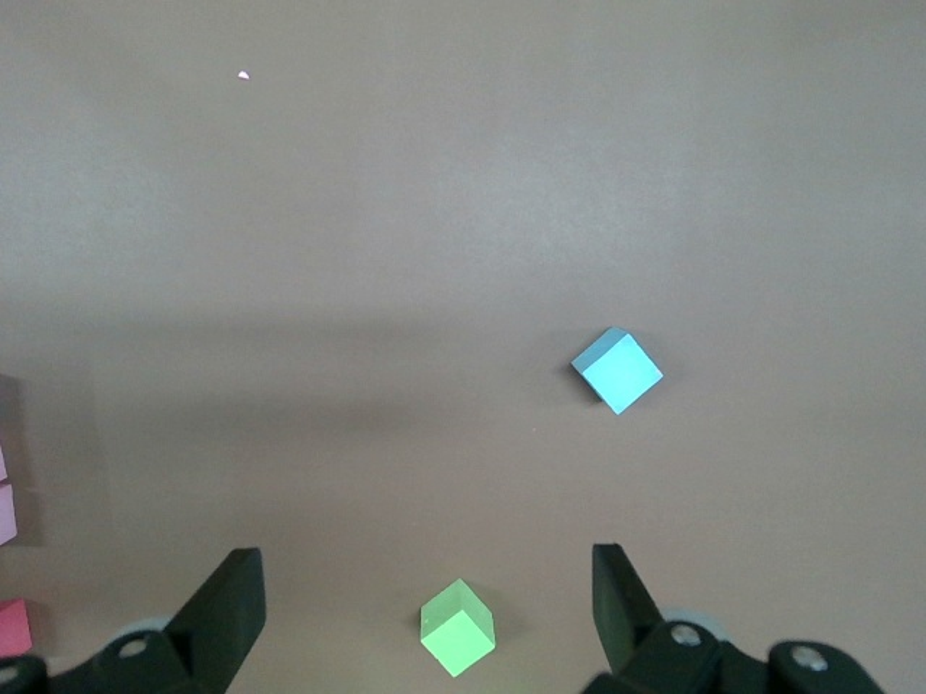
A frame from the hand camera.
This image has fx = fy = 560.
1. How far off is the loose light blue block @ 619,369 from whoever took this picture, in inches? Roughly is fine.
22
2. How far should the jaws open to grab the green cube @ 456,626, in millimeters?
84
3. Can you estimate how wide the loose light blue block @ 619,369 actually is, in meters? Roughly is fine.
0.06
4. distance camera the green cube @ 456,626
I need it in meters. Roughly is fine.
0.60
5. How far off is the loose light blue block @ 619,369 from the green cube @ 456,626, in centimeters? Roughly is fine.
33
